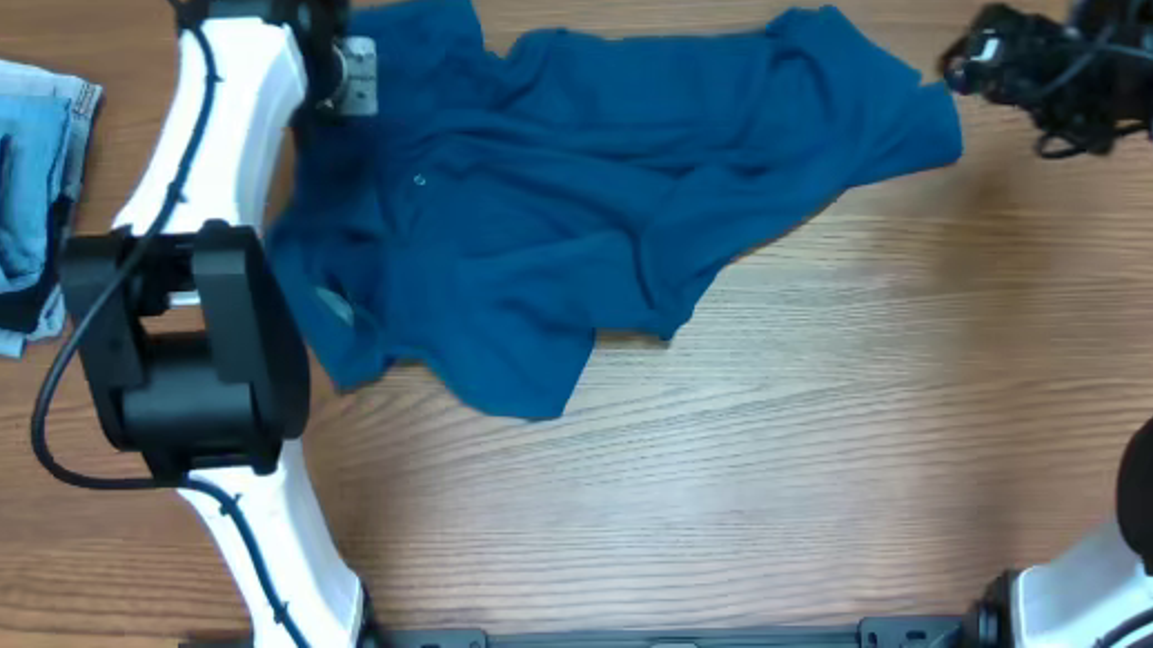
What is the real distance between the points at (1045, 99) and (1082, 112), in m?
0.032
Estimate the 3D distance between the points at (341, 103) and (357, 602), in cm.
38.0
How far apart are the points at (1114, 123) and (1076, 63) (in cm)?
8.7
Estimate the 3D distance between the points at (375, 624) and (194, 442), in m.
0.262
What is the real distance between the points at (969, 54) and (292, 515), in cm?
55.1
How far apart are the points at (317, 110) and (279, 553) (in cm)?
35.6
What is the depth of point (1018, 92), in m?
0.722
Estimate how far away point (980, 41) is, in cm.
73.3
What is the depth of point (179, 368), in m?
0.514
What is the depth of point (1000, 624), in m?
0.697
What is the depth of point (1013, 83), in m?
0.721
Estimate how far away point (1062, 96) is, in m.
0.702
